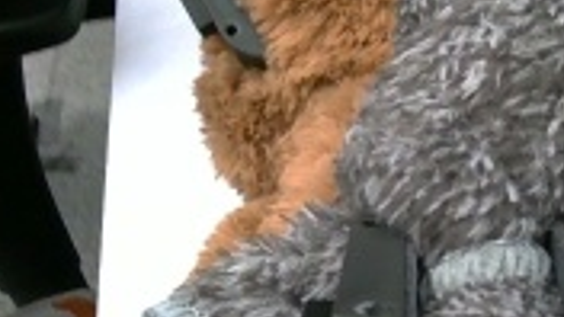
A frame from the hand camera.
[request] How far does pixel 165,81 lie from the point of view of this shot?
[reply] About 0.375 m from the camera.
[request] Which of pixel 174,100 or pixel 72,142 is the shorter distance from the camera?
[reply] Looks like pixel 174,100.
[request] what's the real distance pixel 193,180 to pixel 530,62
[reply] Around 0.240 m.
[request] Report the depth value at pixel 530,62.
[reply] Depth: 0.093 m.
